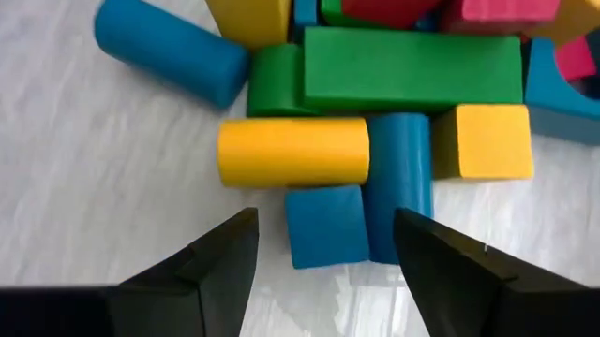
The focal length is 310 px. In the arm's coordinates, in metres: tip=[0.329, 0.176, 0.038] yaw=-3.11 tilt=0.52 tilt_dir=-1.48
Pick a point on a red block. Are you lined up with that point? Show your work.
Red block: at (473, 17)
Spot straight below the gripper: (327, 219)
Error right in the picture: about 0.048 m
Error up in the picture: about 0.069 m
Picture right, in the arm's axes = (cos(yaw), sin(yaw)) = (cos(-3.11), sin(-3.11)) = (-1.000, -0.032)
Picture up, in the arm's axes = (-sin(yaw), cos(yaw)) = (0.032, -1.000)
Move = error right * picture right + error up * picture up = 0.048 * (-1.000, -0.032) + 0.069 * (0.032, -1.000) = (-0.046, -0.071) m
Goal = tip + move = (0.329, 0.176) + (-0.046, -0.071) = (0.283, 0.105) m
Length of the move = sqrt((-0.046)^2 + (-0.071)^2) = 0.085 m
Lined up (within 0.02 m)? 0.085 >= 0.02, so no
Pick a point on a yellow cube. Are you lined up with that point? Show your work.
Yellow cube: at (480, 134)
Spot straight below the gripper: (327, 219)
Error right in the picture: about 0.061 m
Error up in the picture: about 0.035 m
Picture right, in the arm's axes = (cos(yaw), sin(yaw)) = (cos(-3.11), sin(-3.11)) = (-1.000, -0.032)
Picture up, in the arm's axes = (-sin(yaw), cos(yaw)) = (0.032, -1.000)
Move = error right * picture right + error up * picture up = 0.061 * (-1.000, -0.032) + 0.035 * (0.032, -1.000) = (-0.060, -0.037) m
Goal = tip + move = (0.329, 0.176) + (-0.060, -0.037) = (0.269, 0.139) m
Length of the move = sqrt((-0.060)^2 + (-0.037)^2) = 0.070 m
Lined up (within 0.02 m)? 0.070 >= 0.02, so no
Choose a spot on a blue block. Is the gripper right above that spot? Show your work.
Blue block: at (144, 36)
Spot straight below the gripper: (327, 219)
Error right in the picture: about -0.076 m
Error up in the picture: about 0.075 m
Picture right, in the arm's axes = (cos(yaw), sin(yaw)) = (cos(-3.11), sin(-3.11)) = (-1.000, -0.032)
Picture up, in the arm's axes = (-sin(yaw), cos(yaw)) = (0.032, -1.000)
Move = error right * picture right + error up * picture up = -0.076 * (-1.000, -0.032) + 0.075 * (0.032, -1.000) = (0.078, -0.073) m
Goal = tip + move = (0.329, 0.176) + (0.078, -0.073) = (0.407, 0.103) m
Length of the move = sqrt(0.078^2 + (-0.073)^2) = 0.107 m
Lined up (within 0.02 m)? 0.107 >= 0.02, so no
